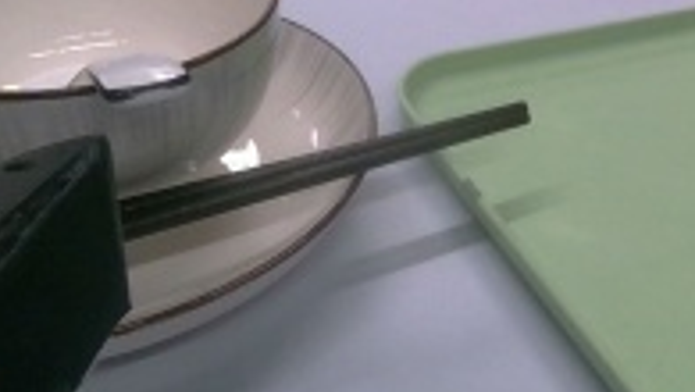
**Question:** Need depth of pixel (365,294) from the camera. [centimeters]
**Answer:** 23.3

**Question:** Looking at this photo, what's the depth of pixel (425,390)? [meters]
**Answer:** 0.208

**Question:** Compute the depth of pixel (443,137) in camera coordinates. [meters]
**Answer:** 0.230

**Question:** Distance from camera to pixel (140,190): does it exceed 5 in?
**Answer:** yes

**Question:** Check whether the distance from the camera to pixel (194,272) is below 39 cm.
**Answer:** yes

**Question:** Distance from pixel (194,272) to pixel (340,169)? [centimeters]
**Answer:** 5.2

